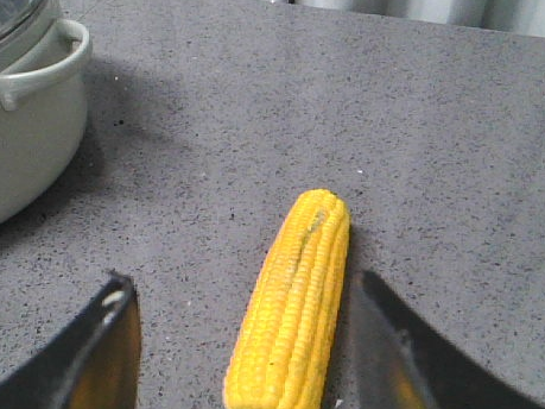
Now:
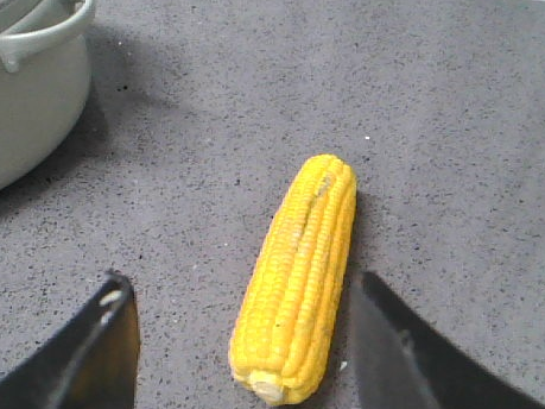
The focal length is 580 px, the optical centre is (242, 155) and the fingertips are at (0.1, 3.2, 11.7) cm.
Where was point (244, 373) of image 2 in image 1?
out of view
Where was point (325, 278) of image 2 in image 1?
[319, 315]
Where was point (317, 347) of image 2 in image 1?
[311, 386]
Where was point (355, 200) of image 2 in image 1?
[348, 235]
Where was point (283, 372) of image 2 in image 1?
out of view
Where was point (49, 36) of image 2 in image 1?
[47, 75]
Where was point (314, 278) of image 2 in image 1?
[307, 315]
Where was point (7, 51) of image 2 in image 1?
[5, 90]
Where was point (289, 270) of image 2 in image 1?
[282, 307]
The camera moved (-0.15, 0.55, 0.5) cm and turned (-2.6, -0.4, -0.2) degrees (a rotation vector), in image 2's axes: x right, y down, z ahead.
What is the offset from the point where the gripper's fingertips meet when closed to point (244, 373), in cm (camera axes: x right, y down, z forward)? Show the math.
Match in image 1: out of view, so can't triangulate
Depth by eye ≈ 27.9 cm
Right of the camera = (x - centre x) · depth / focal length = (244 - 242) · 27.9 / 580 = 0.1 cm
Down from the camera = (y - centre y) · depth / focal length = (373 - 155) · 27.9 / 580 = 10.5 cm
From the fingertips = (right, down, depth) - fingertips = (0.1, 10.5, 27.9) - (0.1, 3.2, 11.7) = (0.0, 7.3, 16.2) cm
Between the fingers? no
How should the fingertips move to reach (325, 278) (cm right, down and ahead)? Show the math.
Match in image 1: (319, 315)
Lens distortion: small
With the camera's turn undone = (319, 315) rotated by (2.6, 0.4, 0.2) degrees = (322, 287)
Disparity in y = 287 - 278 = 9 px, too small to triangulate
Depth by eye ≈ 30.3 cm
Right of the camera = (x - centre x) · depth / focal length = (325 - 242) · 30.3 / 580 = 4.3 cm
Down from the camera = (y - centre y) · depth / focal length = (278 - 155) · 30.3 / 580 = 6.4 cm
From the fingertips = (right, down, depth) - fingertips = (4.3, 6.4, 30.3) - (0.1, 3.2, 11.7) = (4.2, 3.2, 18.6) cm
Between the fingers? no
